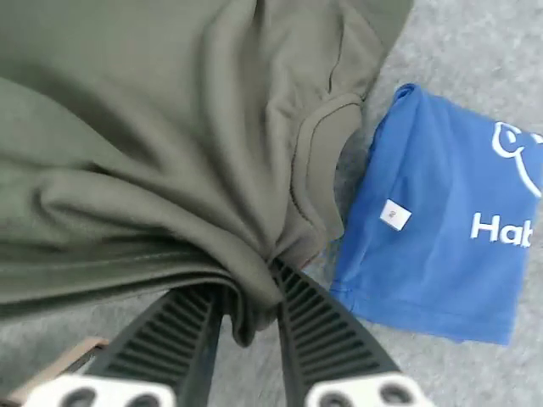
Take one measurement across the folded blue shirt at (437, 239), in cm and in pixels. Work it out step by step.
Physical size ≈ 15.9 cm
Edge pixels: (415, 330), (469, 110)
Size in pixels = √((469 - 415)² + (330 - 110)²) = 227 px
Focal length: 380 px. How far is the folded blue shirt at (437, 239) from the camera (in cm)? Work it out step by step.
Distance from the camera = focal length × physical size / size in pixels = 380 × 15.9 / 227 = 26.6 cm
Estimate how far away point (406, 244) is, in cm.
26.0
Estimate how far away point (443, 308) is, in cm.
27.1
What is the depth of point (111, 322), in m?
0.252
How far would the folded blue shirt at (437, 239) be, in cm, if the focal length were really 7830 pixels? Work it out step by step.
Distance from the camera = focal length × physical size / size in pixels = 7830 × 15.9 / 227 = 548.4 cm
